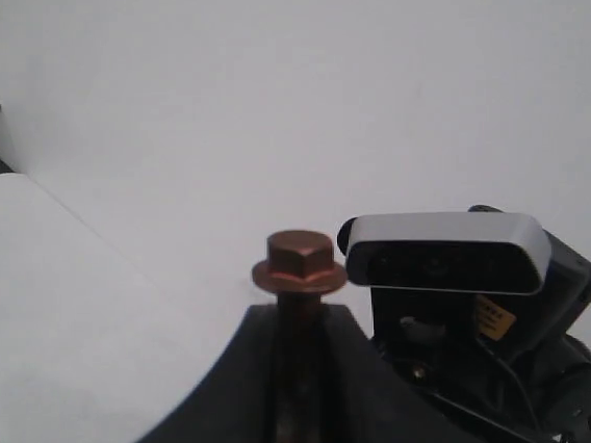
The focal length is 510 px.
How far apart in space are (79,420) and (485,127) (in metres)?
0.585

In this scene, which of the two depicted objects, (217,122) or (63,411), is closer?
(63,411)

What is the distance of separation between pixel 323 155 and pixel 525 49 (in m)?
0.286

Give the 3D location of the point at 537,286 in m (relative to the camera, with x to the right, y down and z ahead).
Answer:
(0.090, 0.024, 0.193)

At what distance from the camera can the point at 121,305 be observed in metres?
0.740

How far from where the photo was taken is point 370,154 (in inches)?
27.70

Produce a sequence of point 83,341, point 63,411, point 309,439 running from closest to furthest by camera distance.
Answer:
1. point 309,439
2. point 63,411
3. point 83,341

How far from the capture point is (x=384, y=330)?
23.4 centimetres

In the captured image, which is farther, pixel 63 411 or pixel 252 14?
pixel 252 14

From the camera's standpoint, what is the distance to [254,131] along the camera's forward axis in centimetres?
74.0

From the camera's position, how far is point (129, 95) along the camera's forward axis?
0.780 m

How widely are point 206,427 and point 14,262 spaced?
2.271 ft

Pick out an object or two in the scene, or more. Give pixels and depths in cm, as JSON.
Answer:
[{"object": "copper-coloured hex-head metal bolt", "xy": [300, 264], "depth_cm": 10.5}]

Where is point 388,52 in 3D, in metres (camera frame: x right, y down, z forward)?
(0.124, -0.226, 0.677)

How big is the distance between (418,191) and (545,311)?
0.480 meters

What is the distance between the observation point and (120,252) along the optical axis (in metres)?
0.833

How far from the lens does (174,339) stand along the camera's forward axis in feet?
2.483

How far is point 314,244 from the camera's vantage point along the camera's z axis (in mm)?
107
